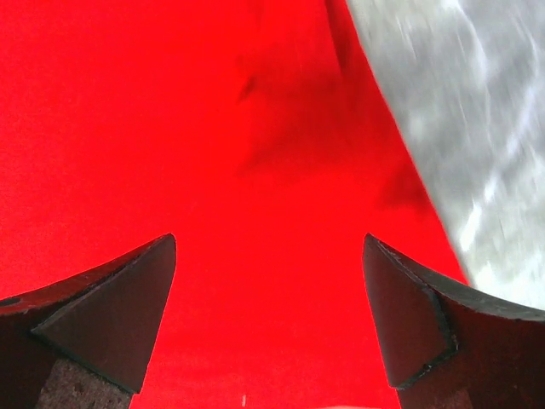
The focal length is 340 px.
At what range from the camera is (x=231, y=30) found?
5.32 inches

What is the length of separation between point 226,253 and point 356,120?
97mm

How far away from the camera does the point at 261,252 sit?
17.9 centimetres

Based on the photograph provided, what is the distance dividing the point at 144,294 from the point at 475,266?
16.5 centimetres

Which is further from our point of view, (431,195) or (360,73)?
(431,195)

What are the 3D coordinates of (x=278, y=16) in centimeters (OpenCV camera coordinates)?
(0.0, -7.3, 13.1)

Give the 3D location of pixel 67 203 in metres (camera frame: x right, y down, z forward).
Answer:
(-0.122, 0.000, 0.192)

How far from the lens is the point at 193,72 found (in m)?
0.15

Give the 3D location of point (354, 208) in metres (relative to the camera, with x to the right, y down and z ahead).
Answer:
(0.035, 0.003, 0.156)

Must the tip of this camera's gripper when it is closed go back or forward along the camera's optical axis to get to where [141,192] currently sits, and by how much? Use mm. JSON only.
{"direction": "forward", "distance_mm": 26}

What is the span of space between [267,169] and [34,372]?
109 millimetres

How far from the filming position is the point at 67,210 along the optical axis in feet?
0.64

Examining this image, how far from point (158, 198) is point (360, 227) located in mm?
103

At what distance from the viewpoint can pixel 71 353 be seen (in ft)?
0.25

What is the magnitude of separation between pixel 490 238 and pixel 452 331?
4.80 inches

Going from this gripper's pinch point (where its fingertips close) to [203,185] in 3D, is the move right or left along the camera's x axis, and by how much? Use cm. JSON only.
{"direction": "left", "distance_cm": 3.2}

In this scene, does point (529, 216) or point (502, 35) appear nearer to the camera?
point (502, 35)

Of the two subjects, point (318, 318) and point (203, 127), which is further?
point (318, 318)

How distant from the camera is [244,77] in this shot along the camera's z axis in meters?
0.14

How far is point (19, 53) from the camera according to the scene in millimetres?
152

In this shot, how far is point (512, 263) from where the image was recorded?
175 millimetres

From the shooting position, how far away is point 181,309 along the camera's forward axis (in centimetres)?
20.4

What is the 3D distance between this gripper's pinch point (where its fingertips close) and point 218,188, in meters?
0.04

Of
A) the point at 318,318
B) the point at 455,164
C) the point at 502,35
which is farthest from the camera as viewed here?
the point at 318,318

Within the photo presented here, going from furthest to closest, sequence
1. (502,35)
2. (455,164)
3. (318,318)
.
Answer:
1. (318,318)
2. (455,164)
3. (502,35)

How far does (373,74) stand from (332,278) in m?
0.11

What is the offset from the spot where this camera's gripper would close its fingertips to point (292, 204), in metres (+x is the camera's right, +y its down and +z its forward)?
(0.012, -0.018, 0.012)
